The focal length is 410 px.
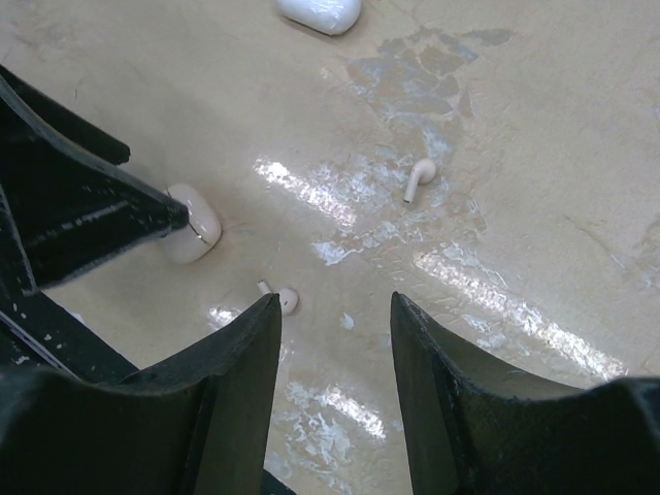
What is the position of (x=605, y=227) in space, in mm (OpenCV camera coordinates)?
(165, -16, 247)

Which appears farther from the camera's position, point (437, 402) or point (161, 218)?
point (161, 218)

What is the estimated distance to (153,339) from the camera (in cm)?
28.5

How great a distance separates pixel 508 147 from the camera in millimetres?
266

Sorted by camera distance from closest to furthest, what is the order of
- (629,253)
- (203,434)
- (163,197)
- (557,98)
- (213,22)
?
(203,434), (163,197), (629,253), (557,98), (213,22)

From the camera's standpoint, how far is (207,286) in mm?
285

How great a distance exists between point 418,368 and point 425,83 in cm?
24.2

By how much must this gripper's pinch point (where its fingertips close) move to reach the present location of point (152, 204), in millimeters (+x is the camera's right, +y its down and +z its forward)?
(-91, -42, 52)

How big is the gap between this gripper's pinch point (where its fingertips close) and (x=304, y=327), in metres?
0.125

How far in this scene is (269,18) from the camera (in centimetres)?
31.6

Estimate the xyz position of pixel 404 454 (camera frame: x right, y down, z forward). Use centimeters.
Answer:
(4.0, 12.2, 24.4)

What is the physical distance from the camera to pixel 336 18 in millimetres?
285

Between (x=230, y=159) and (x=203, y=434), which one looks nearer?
(x=203, y=434)

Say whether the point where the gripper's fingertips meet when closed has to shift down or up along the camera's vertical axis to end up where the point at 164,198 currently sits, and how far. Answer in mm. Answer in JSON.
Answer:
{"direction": "up", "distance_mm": 46}

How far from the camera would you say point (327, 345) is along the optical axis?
0.865ft

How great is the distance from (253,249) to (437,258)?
12.6 centimetres

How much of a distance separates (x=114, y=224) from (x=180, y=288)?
0.104 m

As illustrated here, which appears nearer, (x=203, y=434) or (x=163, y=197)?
(x=203, y=434)

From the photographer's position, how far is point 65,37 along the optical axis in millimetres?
349

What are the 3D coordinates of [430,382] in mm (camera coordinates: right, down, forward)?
(19, 26, 83)

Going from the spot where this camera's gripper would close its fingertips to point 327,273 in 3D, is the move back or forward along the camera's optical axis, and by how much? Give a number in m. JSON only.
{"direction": "forward", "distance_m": 0.122}

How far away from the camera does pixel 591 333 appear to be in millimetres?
238

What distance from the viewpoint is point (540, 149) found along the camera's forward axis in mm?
262

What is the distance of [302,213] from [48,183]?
0.151 meters

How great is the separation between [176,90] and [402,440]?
11.98 inches

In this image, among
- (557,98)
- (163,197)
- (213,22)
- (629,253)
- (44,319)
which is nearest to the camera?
(163,197)

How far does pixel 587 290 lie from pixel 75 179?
0.910 feet
